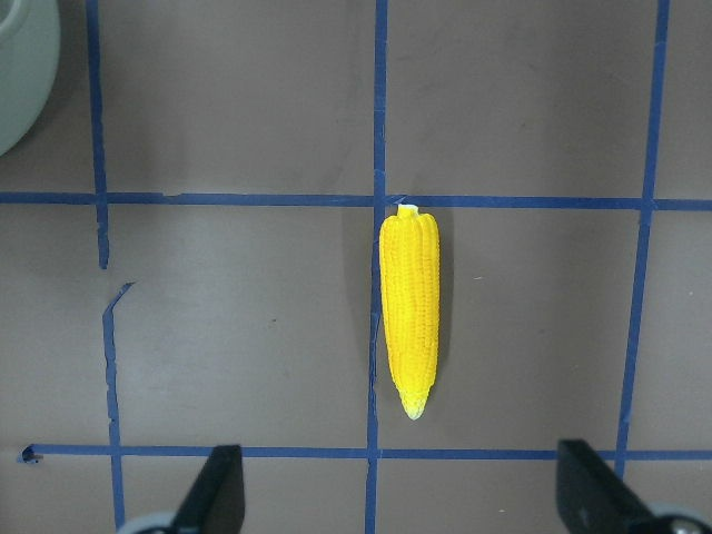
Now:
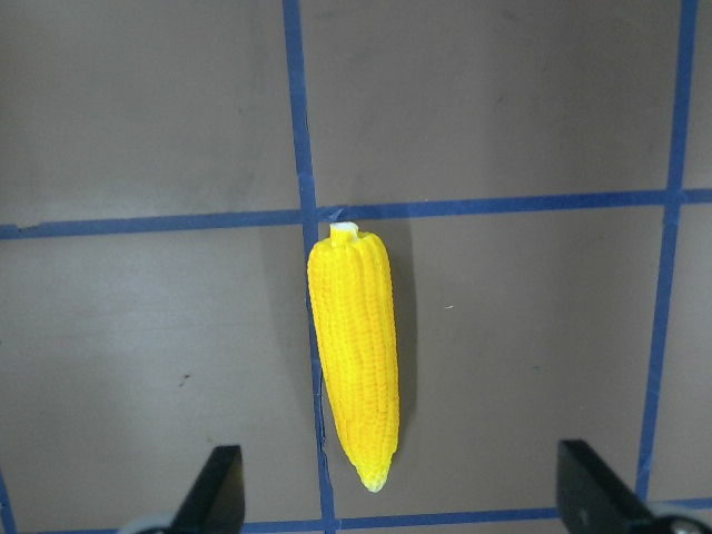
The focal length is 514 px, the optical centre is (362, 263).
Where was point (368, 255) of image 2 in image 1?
[426, 226]
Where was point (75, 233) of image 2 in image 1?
[206, 202]
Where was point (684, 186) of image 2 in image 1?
[655, 196]
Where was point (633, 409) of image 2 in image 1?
[617, 370]
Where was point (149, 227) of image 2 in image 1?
[261, 202]
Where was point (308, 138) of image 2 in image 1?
[384, 144]
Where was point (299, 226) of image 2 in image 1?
[371, 208]
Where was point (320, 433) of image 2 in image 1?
[373, 373]
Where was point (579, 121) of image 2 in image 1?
[579, 145]
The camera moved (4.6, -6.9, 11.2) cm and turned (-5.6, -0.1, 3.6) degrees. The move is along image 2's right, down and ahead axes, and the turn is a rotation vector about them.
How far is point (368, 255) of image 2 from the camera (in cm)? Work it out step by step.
Match in image 1: (426, 226)
Lens distortion: small
Without the rotation = (426, 226) rotated by (5.6, 0.1, -3.6) degrees = (424, 171)
Shift in y = 171 − 255 = -84 px
Pixels from centre = 171 − 263 = -92 px
Depth = (focal length × move down − pixels from centre × move ahead) / shift = (514 × (-6.9) − (-92) × 11.2) / (-84) = (-3546.6 − (-1030.4)) / (-84) = -2516.2 / (-84) = 30.0 cm
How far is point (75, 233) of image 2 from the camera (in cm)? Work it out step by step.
Match in image 1: (206, 202)
Lens distortion: small
Without the rotation = (206, 202) rotated by (5.6, 0.1, -3.6) degrees = (199, 160)
Shift in x = 199 − 75 = 124 px
Pixels from centre = 199 − 362 = -163 px
Depth = (focal length × move right − pixels from centre × move ahead) / shift = (514 × 4.6 − (-163) × 11.2) / 124 = (2364.4 − (-1825.6)) / 124 = 4190 / 124 = 33.8 cm
